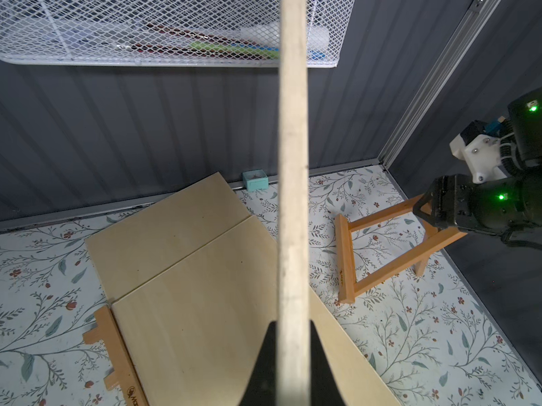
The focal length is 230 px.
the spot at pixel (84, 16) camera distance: 26 centimetres
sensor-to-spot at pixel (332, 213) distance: 60 centimetres
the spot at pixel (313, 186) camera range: 65 centimetres
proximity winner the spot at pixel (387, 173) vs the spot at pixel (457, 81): the spot at pixel (457, 81)
